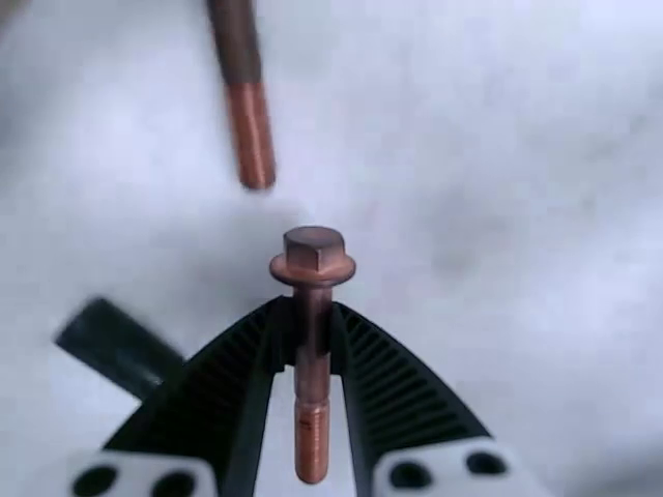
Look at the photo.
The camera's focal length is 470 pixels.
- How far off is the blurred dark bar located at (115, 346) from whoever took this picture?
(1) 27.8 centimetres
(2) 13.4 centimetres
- 2
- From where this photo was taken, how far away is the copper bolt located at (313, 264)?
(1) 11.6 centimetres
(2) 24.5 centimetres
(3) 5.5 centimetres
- 1
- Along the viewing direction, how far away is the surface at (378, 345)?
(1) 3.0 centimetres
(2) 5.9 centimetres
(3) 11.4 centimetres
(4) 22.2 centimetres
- 3
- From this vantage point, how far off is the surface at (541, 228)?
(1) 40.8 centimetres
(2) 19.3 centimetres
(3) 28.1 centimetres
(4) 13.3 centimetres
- 4
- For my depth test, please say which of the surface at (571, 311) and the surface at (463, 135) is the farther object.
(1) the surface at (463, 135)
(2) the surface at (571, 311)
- 2
